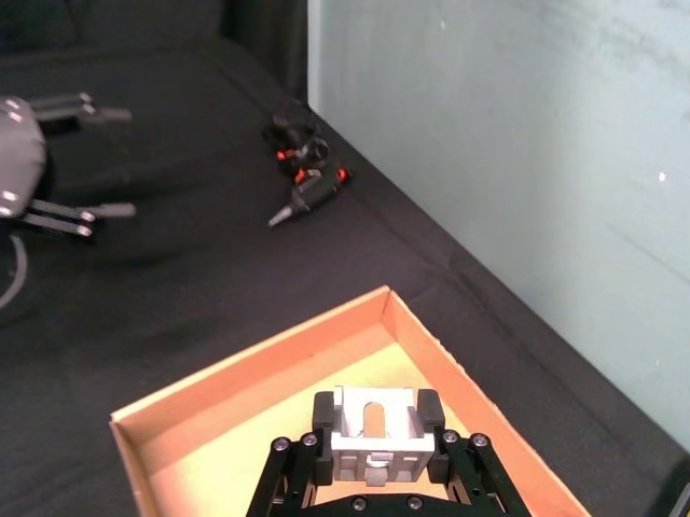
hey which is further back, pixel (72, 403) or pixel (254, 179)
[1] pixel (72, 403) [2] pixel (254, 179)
[2] pixel (254, 179)
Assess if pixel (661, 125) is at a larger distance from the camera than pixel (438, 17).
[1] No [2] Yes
[1] No
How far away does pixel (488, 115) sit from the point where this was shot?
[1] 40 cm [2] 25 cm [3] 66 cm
[3] 66 cm
